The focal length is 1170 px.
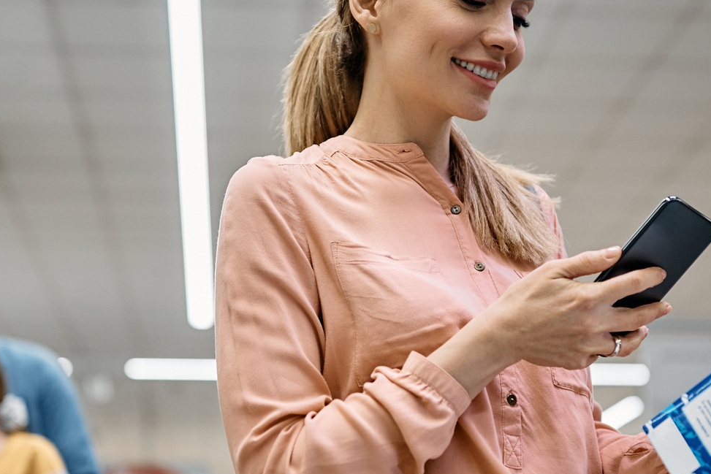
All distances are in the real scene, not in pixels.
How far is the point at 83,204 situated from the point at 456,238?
26.5 ft

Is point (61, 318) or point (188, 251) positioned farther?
point (61, 318)

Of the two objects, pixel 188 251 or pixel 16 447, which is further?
pixel 188 251

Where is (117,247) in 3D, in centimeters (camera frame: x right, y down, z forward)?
(-209, 9, 1020)

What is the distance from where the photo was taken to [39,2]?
6.23 metres

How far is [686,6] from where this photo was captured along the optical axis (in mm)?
6290

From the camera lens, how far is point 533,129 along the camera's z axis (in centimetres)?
782

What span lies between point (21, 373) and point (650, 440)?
2.13m

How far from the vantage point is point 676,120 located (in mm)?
7673

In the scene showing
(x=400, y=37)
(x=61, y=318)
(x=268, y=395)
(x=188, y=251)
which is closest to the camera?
(x=268, y=395)

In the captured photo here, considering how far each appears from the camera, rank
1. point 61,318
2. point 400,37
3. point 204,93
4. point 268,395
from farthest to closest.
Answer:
point 61,318 > point 204,93 > point 400,37 > point 268,395

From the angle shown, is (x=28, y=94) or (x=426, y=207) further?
(x=28, y=94)

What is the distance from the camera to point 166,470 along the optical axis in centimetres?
1347

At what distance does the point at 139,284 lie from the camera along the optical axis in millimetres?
11231

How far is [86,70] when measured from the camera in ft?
22.8

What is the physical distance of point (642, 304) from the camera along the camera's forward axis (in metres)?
1.19

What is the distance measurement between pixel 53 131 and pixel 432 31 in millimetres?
6808

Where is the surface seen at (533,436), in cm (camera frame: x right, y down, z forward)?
(19, 22, 127)

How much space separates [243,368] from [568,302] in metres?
0.33

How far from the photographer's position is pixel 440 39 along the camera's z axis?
135 centimetres

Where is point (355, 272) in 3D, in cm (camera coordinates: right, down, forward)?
(0, 4, 126)

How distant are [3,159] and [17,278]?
3052 millimetres

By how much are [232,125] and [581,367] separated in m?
6.64
